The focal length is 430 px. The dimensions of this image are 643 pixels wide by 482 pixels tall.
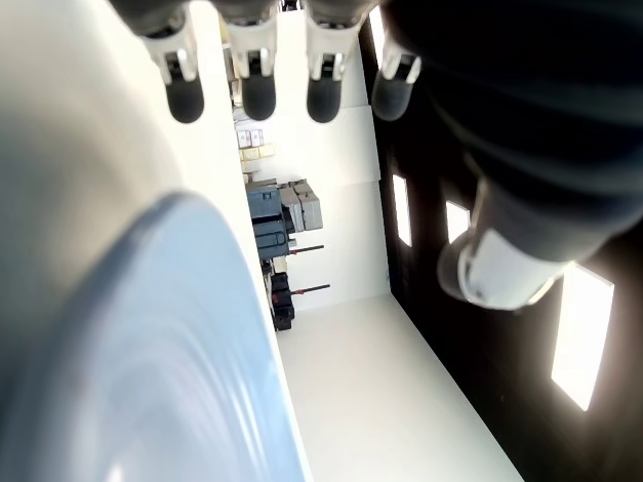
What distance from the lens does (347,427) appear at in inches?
111.73

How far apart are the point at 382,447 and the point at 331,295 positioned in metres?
2.09

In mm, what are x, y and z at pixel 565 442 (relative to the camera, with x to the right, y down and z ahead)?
(1514, 1248, 2037)

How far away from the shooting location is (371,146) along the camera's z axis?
13.771 ft

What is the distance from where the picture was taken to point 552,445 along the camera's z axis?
2.14 meters

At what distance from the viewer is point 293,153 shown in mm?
4135

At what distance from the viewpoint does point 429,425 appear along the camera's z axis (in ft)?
9.17

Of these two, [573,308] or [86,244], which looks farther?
[573,308]

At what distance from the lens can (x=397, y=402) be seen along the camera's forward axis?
304.8 cm

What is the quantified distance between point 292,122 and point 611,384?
3.53 meters

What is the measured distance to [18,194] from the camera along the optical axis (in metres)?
0.05

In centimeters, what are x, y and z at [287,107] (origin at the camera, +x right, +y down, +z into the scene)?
(-32.9, -130.3, 403.9)

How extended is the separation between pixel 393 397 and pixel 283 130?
103.49 inches

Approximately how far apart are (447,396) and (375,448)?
30.65 inches

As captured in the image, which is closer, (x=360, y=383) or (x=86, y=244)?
(x=86, y=244)

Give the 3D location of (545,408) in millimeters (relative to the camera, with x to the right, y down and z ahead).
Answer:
(1414, 1060, 2238)

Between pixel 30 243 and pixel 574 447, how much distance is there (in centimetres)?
277.9

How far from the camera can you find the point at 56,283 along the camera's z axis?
0.06 meters

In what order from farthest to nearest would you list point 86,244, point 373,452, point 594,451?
point 373,452 → point 594,451 → point 86,244

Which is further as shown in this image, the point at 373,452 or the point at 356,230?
the point at 356,230

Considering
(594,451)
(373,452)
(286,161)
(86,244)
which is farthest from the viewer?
(286,161)

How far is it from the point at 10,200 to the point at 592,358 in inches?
96.79

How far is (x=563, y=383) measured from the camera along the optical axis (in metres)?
2.05
